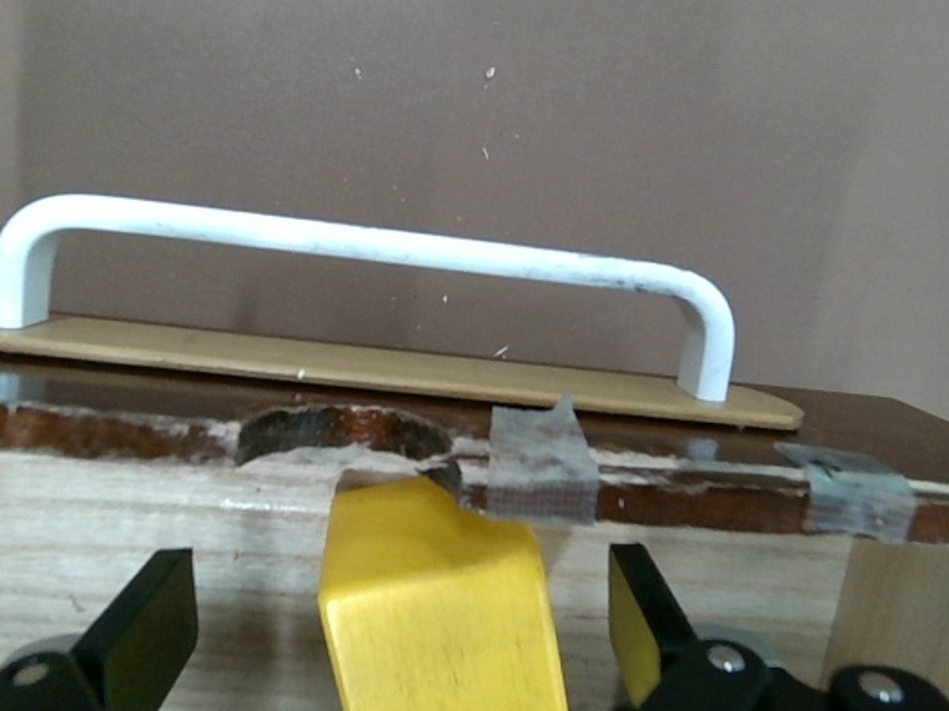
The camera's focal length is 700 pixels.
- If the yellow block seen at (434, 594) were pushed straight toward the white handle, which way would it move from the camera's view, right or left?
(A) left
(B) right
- (A) left
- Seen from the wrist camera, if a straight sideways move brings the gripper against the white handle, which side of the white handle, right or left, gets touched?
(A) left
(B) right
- (B) right
